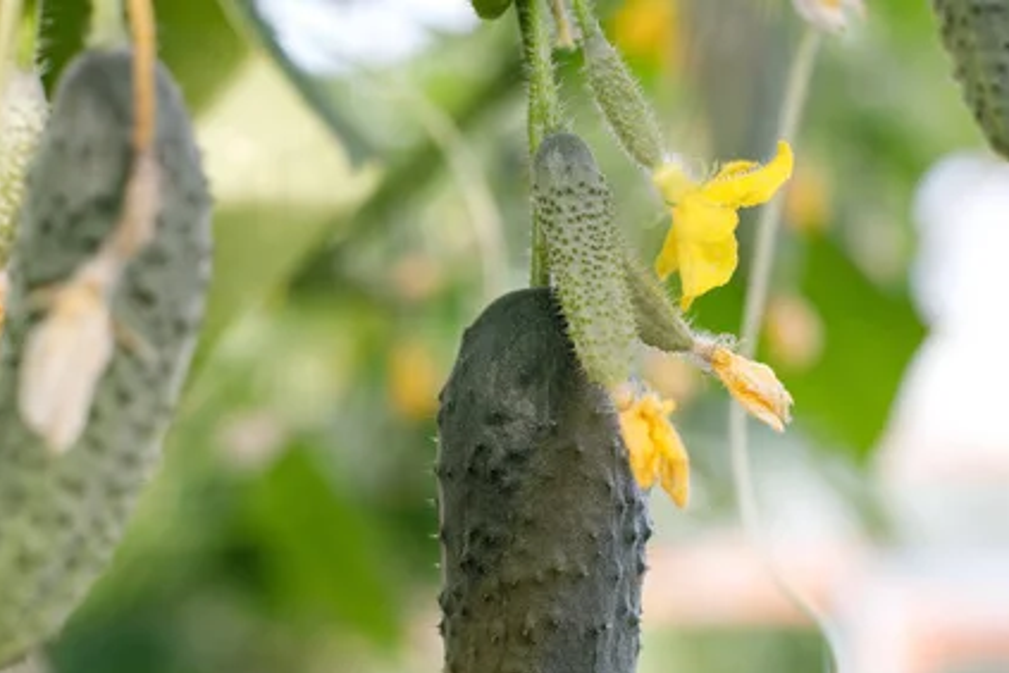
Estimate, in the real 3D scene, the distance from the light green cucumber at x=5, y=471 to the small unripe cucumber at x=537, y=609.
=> About 10.9 cm.
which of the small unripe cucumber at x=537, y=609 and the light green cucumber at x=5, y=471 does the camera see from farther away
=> The small unripe cucumber.
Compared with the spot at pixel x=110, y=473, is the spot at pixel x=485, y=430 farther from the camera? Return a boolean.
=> True
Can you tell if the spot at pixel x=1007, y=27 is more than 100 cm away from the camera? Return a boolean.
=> False
